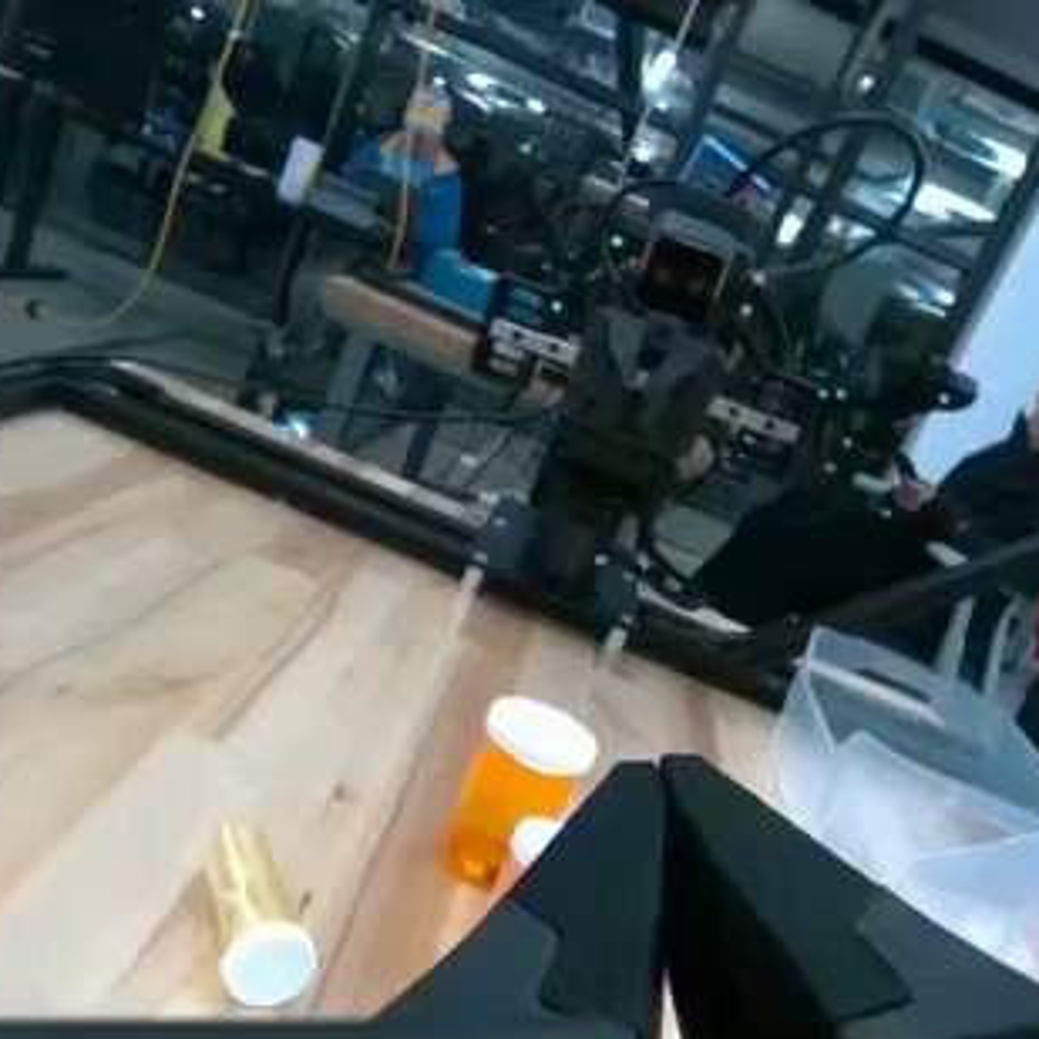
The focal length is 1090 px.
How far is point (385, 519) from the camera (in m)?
0.774
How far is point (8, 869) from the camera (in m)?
0.340
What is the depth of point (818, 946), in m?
0.066
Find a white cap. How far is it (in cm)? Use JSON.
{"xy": [536, 734], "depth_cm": 42.3}
